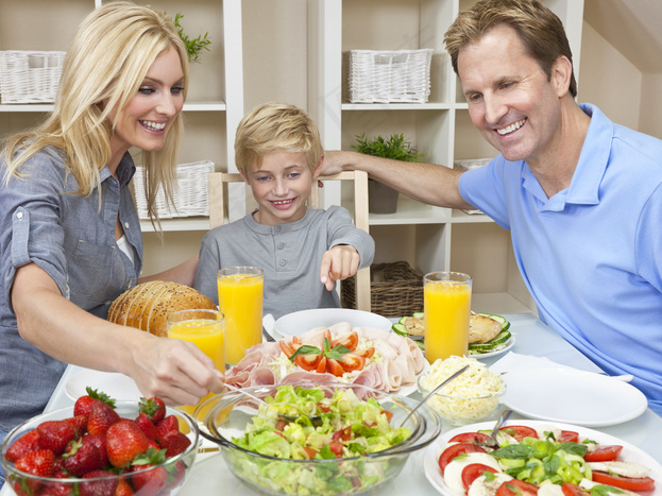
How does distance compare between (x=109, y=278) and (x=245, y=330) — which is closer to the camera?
(x=245, y=330)

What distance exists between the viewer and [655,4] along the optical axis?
8.06 ft

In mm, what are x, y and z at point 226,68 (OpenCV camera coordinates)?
(-389, -671, 2491)

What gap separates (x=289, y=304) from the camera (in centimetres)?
201

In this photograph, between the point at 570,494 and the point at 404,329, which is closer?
the point at 570,494

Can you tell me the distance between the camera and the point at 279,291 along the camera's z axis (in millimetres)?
2046

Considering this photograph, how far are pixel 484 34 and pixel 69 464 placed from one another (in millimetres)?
1209

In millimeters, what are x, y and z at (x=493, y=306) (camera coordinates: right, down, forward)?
(772, 277, 3175)

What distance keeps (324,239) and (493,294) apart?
157 cm

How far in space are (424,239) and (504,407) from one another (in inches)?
79.7

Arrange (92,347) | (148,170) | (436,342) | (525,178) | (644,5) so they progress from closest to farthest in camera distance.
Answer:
1. (92,347)
2. (436,342)
3. (525,178)
4. (148,170)
5. (644,5)

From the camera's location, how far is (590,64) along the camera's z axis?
10.2 ft

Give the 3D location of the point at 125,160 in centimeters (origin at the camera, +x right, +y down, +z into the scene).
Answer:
(-55, -23, 178)

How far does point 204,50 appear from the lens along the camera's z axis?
9.44ft

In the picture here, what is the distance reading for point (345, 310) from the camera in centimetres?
157

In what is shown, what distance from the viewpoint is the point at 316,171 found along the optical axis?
2.04 m

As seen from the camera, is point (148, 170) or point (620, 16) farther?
point (620, 16)

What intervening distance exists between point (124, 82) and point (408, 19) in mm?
1839

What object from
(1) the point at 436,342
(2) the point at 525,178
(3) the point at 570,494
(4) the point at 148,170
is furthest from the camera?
(4) the point at 148,170

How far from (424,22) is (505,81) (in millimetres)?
1636

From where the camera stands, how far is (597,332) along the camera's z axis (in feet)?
4.85

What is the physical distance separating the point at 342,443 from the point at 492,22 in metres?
1.04

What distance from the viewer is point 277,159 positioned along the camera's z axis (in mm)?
1946
